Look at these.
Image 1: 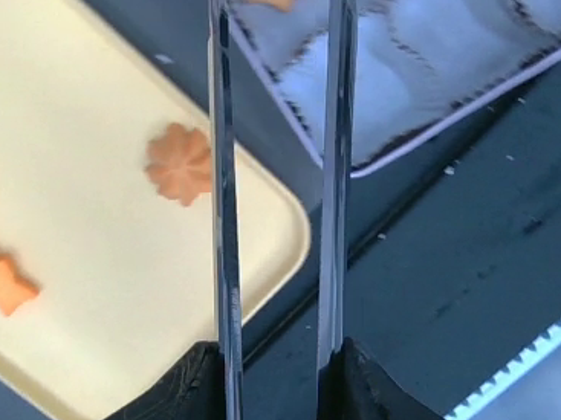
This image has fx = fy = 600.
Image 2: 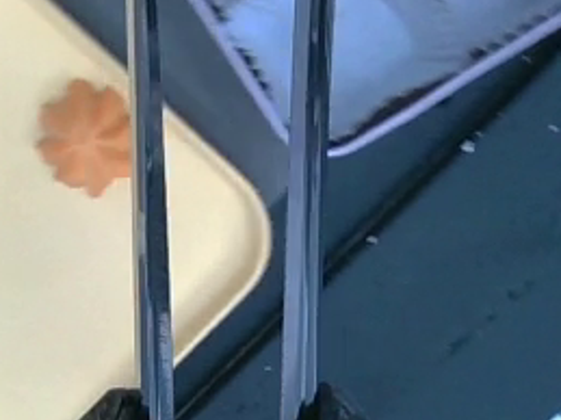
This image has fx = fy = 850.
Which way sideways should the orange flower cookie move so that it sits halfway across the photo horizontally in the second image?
Right.
